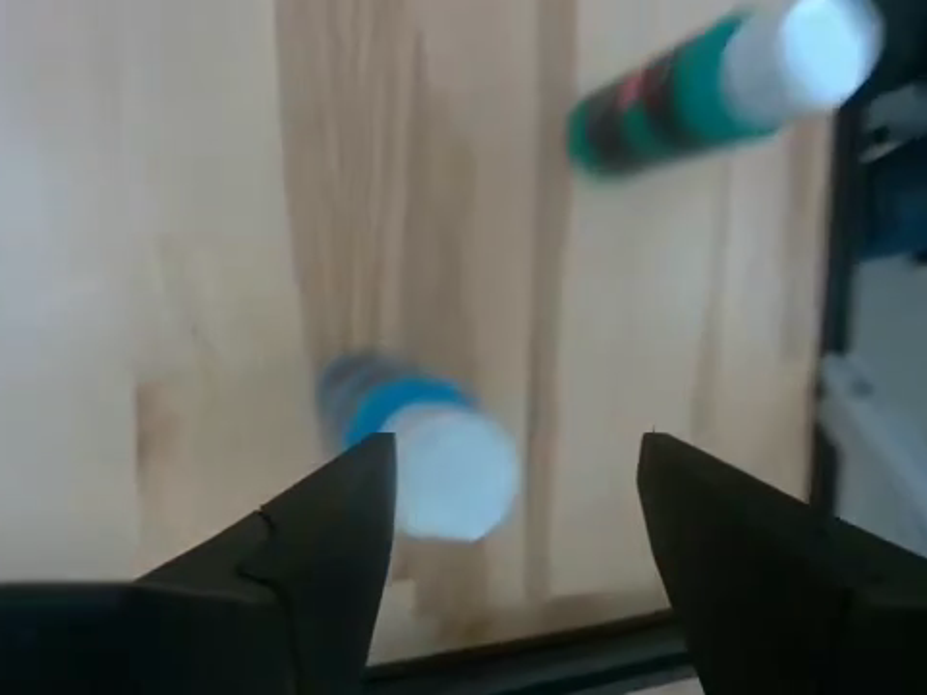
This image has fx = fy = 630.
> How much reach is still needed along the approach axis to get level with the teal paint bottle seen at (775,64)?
Roughly 7 cm.
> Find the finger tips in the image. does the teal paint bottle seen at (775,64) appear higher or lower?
Higher.
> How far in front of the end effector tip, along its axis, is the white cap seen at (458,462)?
Roughly 2 cm.
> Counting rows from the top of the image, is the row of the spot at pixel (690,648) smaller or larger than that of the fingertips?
Larger.
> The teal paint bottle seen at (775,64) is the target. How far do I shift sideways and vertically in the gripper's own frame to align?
Right 6 cm, then up 7 cm.
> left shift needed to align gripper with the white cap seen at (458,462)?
Yep.
